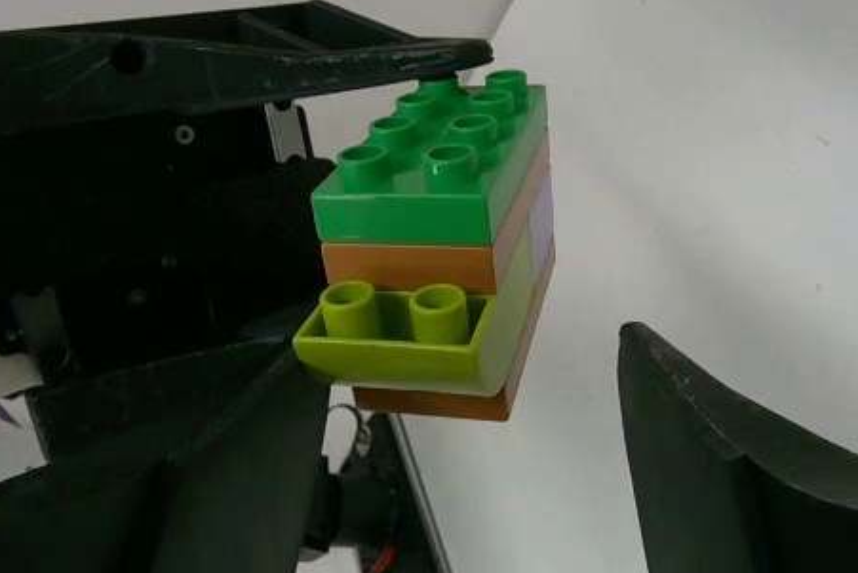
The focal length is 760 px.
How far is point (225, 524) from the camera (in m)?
0.091
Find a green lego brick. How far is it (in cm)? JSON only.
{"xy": [440, 166], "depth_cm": 12.3}
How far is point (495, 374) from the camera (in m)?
0.129
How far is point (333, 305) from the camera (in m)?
0.125
